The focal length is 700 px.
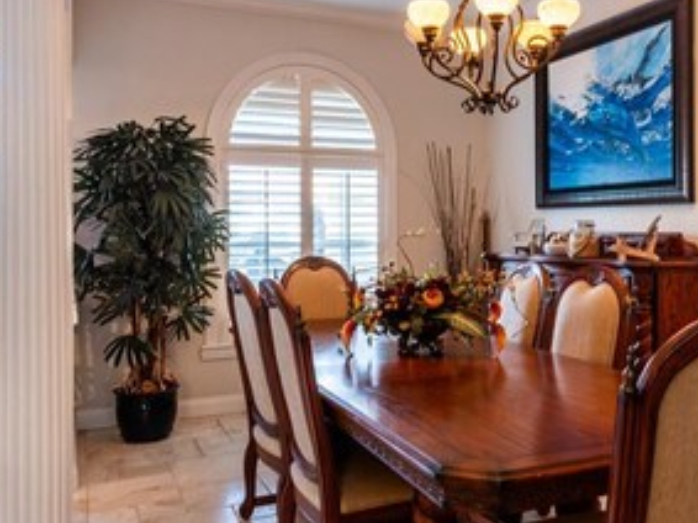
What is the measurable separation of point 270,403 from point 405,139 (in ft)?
10.7

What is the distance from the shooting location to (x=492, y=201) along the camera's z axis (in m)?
5.67

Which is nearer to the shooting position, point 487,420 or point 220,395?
point 487,420

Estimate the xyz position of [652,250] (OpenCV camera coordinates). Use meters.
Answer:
(1.68, -0.06, 3.71)

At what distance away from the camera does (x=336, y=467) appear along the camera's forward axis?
243 cm

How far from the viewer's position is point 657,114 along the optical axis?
3.89 meters

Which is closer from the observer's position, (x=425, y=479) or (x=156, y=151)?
(x=425, y=479)

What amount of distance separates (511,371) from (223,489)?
1800mm

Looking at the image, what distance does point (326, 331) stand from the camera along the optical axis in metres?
3.60

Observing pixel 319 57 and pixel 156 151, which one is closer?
pixel 156 151

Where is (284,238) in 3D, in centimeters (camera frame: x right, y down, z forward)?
(-45, -18, 522)

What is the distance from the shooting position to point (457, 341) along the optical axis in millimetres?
2869

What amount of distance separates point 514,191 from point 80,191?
10.1 feet

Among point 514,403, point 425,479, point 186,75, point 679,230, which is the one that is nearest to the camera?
point 425,479

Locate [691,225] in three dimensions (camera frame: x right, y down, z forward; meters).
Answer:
(1.94, -0.20, 3.75)

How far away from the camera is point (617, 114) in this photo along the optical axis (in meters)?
4.20

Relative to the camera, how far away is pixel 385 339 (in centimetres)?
328

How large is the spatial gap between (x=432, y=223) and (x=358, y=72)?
1.32 meters

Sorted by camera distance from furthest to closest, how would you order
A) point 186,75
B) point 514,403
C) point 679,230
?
point 186,75 > point 679,230 > point 514,403

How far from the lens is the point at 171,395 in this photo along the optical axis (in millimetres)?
4541

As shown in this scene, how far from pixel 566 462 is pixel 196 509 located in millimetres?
2306

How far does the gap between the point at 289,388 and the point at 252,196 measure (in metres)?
2.96
